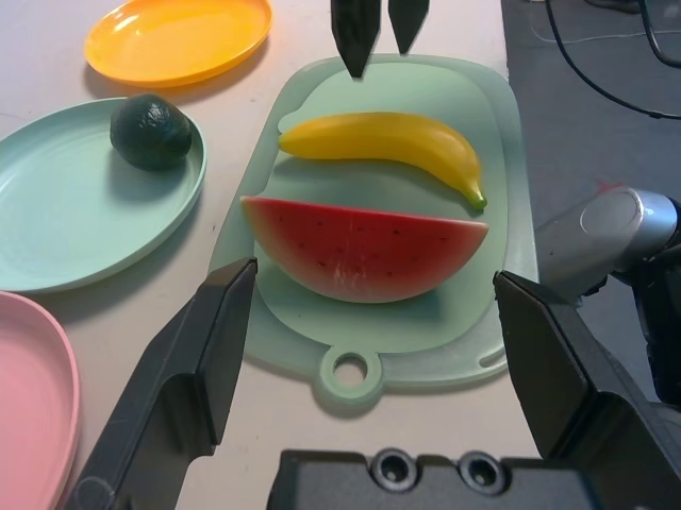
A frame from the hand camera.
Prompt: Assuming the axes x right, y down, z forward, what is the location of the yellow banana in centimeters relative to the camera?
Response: (5.8, -8.9, 31.7)

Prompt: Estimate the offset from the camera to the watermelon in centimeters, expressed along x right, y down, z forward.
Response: (1.0, -0.1, 23.1)

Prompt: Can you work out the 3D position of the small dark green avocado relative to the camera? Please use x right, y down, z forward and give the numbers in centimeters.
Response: (-14.5, -9.6, 31.8)

